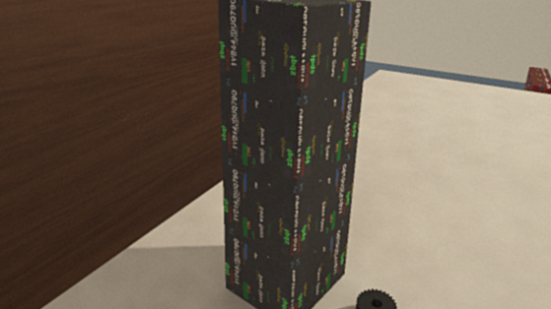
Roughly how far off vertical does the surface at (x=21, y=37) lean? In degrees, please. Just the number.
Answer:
0
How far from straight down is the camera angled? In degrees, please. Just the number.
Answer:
64
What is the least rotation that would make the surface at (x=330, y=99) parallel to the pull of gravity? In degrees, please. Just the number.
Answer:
0
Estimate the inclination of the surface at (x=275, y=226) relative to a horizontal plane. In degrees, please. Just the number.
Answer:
90
